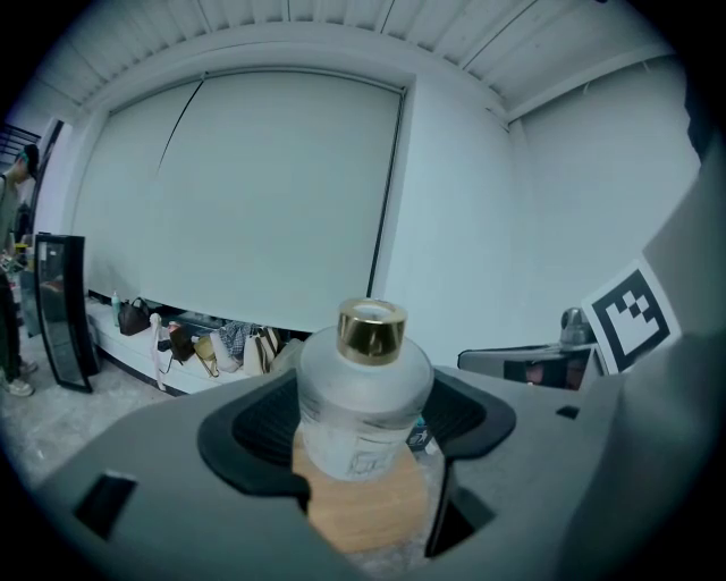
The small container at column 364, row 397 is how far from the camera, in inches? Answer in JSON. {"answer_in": 2.3}
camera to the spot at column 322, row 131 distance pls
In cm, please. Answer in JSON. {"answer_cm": 87.6}
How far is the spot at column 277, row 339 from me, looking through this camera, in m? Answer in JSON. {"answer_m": 0.989}
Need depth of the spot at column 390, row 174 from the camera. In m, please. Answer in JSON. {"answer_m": 1.030}
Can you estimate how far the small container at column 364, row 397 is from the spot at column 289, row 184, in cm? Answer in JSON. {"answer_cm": 114.9}
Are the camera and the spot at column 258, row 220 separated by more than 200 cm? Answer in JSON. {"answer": false}
